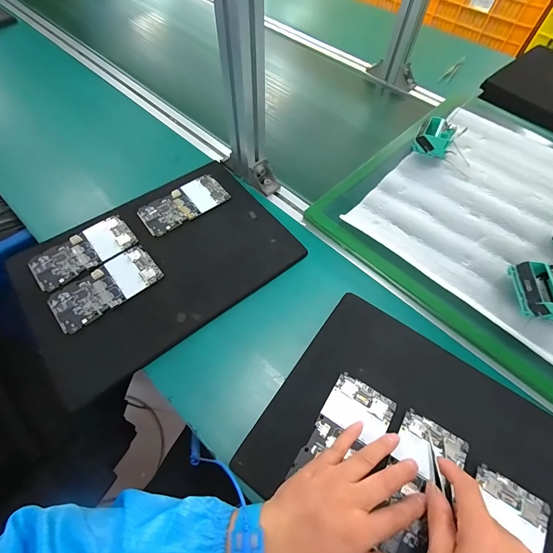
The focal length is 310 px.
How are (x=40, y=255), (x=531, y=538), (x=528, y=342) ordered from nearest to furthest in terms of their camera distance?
(x=531, y=538) → (x=528, y=342) → (x=40, y=255)

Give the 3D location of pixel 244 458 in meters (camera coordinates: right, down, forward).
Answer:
(-0.033, 0.188, 0.316)

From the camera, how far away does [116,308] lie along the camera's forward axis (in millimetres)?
389

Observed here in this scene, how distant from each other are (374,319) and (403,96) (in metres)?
0.580

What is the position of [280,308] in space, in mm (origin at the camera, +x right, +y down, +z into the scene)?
(6, 46, 446)

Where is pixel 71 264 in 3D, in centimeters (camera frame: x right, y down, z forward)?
(-28.2, -1.7, 42.0)

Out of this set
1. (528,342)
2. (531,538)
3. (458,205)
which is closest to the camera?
(531,538)

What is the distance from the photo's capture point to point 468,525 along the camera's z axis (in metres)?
0.232

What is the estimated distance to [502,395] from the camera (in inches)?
13.92

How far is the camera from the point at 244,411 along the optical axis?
0.443 m

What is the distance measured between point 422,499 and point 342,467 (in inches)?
3.23

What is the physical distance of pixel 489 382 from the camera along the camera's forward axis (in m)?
0.361

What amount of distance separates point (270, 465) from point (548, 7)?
1.658m

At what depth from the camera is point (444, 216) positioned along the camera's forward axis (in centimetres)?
47.3

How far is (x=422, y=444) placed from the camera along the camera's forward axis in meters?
0.318

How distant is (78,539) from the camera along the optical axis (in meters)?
0.254

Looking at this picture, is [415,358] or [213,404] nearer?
[415,358]

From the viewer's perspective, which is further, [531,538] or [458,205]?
[458,205]

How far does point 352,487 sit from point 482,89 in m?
0.815

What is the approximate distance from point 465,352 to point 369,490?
8.31 inches

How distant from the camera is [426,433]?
1.060 feet

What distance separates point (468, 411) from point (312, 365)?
0.179 metres

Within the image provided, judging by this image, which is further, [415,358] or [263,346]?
[263,346]
